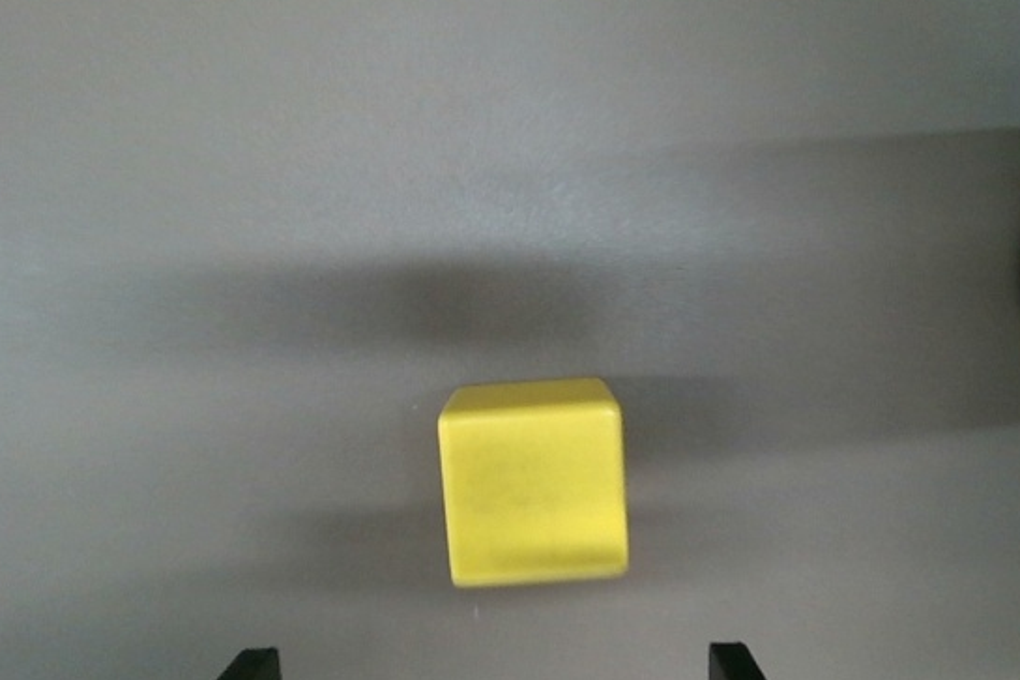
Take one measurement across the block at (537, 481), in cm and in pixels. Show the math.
Real size ≈ 5.0 cm
Edges: (443, 488), (624, 476)
Apparent size = √((624 − 443)² + (488 − 476)²) = 181 px
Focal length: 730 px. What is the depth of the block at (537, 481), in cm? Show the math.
Depth = focal length × real size / apparent size = 730 × 5.0 / 181 = 20.2 cm
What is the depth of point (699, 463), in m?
0.25
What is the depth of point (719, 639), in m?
0.26
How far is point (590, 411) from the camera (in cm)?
19.9
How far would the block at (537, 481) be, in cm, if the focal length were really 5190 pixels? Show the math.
Depth = focal length × real size / apparent size = 5190 × 5.0 / 181 = 143.4 cm
